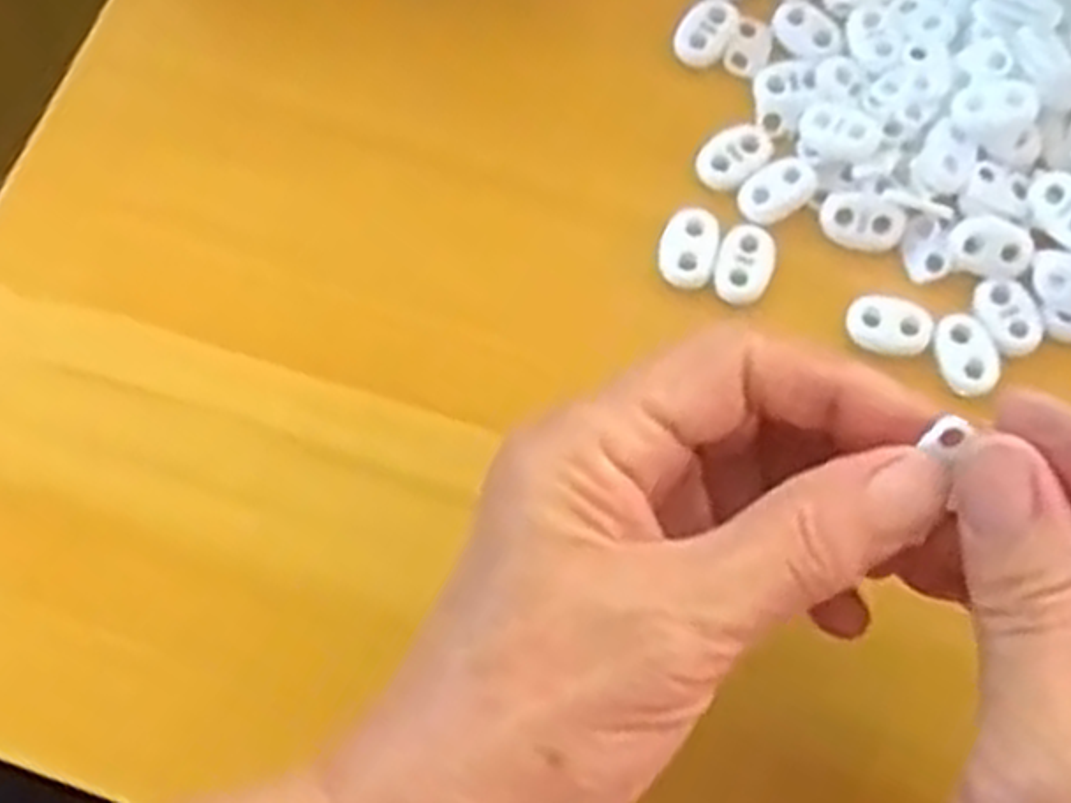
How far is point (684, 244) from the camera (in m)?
0.365
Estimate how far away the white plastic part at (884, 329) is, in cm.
36.3
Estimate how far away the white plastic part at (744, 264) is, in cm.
36.6
